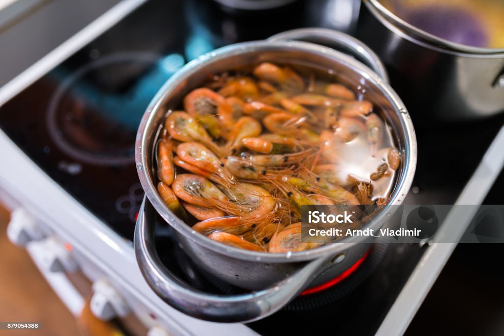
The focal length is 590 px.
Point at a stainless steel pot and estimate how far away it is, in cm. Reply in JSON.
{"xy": [253, 262], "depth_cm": 39.5}
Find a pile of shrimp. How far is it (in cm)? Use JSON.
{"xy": [265, 155], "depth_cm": 47.6}
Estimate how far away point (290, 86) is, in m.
0.523
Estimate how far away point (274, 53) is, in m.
0.500
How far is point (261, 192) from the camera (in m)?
0.457
